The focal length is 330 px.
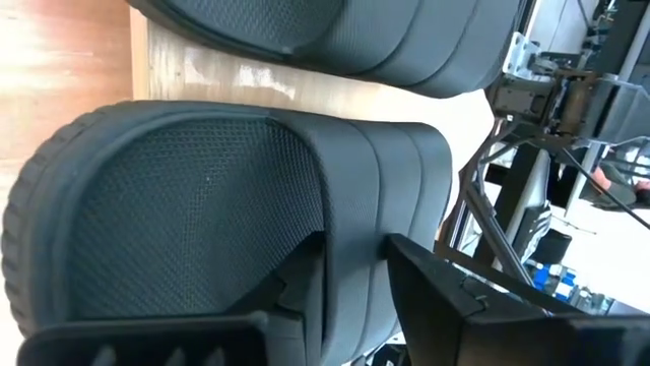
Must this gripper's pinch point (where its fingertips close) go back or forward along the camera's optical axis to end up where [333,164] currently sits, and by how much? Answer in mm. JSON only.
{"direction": "back", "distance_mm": 19}

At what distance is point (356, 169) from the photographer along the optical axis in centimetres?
9.6

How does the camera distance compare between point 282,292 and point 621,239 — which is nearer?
point 282,292

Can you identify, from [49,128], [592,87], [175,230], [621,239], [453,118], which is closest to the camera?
[175,230]

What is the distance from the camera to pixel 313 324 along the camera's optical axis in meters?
0.071

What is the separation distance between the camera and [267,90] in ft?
0.409

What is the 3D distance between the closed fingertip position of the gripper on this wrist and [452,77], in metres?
0.069

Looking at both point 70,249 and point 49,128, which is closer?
point 70,249

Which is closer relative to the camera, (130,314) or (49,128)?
(130,314)

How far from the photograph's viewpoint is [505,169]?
0.804m

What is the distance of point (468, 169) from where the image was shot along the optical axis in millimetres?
483

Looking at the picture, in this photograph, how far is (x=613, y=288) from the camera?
4.396 meters

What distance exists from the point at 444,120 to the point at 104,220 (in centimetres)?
22.5

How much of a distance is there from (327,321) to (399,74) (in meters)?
0.080

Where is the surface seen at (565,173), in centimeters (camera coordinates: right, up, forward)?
(68.7, 3.8, 94.1)

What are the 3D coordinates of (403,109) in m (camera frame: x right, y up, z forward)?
(0.047, 0.047, 0.201)

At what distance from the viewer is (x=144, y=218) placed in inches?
3.25

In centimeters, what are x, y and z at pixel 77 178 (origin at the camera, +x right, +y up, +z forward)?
(-5.4, 0.2, 7.0)

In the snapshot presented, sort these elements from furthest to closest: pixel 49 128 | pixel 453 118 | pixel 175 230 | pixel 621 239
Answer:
pixel 621 239, pixel 453 118, pixel 49 128, pixel 175 230

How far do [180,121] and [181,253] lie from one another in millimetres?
36

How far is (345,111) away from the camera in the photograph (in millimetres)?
164

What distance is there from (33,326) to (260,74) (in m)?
0.095

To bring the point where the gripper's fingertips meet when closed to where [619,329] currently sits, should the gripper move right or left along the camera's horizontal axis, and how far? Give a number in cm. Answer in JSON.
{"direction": "right", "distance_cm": 2.3}

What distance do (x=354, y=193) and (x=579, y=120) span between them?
42.7 cm

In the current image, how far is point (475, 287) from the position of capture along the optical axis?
70 millimetres

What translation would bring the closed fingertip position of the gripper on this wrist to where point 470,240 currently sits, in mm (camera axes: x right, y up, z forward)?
(267, -85, 524)

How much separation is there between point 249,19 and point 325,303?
7.9cm
